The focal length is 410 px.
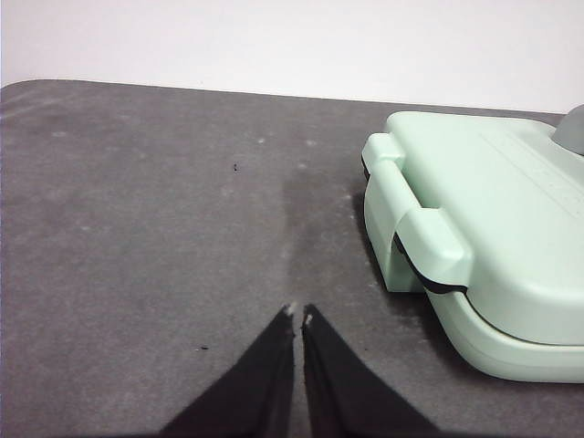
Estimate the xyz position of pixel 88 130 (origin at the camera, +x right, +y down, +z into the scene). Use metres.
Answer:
(-0.251, -0.105, 0.495)

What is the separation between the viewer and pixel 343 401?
73 millimetres

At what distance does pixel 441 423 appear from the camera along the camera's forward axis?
0.737ft

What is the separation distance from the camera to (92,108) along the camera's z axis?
56.1 cm

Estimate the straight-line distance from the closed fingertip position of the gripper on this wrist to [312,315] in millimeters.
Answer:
13

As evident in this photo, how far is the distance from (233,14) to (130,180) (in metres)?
0.35

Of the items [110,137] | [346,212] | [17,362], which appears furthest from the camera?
[110,137]

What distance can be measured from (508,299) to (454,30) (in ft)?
1.94

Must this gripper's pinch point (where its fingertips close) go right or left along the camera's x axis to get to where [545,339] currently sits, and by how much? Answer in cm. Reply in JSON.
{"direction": "right", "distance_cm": 12.0}

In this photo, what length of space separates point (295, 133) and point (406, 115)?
20.4cm

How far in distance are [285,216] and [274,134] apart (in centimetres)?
19.8

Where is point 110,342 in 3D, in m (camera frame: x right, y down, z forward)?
(-0.112, 0.074, 0.249)

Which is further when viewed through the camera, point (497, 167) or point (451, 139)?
point (451, 139)

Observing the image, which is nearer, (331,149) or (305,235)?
(305,235)

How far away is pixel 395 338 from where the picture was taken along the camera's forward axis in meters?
0.27

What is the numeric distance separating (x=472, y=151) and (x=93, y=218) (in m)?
0.31

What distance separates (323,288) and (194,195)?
166mm

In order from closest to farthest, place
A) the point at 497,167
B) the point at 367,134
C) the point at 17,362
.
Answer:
1. the point at 17,362
2. the point at 497,167
3. the point at 367,134

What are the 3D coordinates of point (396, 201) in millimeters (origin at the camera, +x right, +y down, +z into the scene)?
(67, -12, 283)

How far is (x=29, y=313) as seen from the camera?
0.26m

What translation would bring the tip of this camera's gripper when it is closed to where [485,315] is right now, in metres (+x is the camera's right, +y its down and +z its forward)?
(0.094, 0.019, 0.087)

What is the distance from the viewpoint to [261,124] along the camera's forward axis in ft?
1.86

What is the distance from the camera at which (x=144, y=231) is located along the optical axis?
0.34m

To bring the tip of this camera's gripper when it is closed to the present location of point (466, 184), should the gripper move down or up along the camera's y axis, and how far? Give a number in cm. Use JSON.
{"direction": "up", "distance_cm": 5.2}

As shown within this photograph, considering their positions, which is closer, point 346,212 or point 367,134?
point 346,212

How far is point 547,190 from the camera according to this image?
271mm

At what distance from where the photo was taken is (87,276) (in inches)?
11.54
